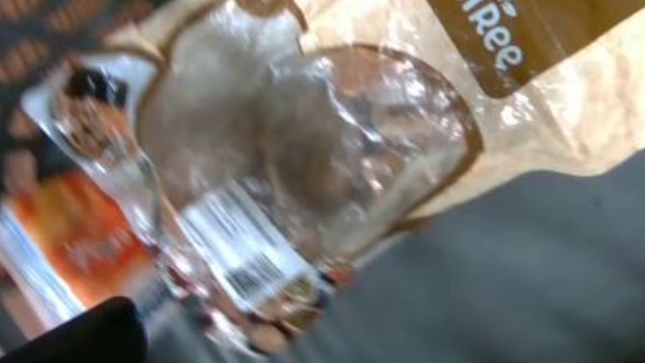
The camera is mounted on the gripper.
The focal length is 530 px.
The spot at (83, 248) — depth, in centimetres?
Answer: 22.9 centimetres.
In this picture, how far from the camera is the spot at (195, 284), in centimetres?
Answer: 24.3 centimetres.
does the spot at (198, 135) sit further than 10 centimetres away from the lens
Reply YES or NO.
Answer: YES.
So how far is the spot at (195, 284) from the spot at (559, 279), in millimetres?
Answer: 158 millimetres.
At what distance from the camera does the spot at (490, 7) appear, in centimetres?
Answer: 16.7 centimetres.
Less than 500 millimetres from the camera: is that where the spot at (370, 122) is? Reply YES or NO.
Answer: YES.
